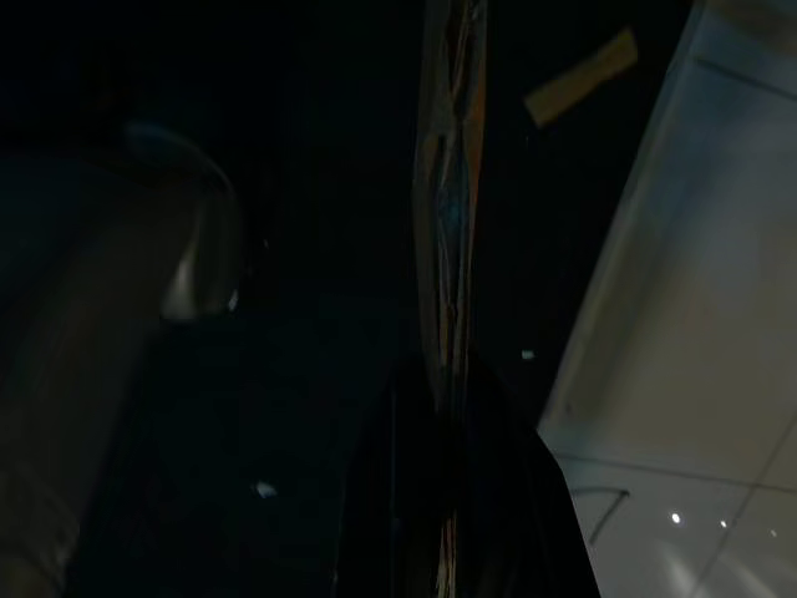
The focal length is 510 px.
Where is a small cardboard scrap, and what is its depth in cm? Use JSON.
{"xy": [561, 94], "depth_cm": 57.5}
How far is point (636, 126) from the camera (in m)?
0.611
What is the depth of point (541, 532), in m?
0.066
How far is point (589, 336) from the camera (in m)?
0.736
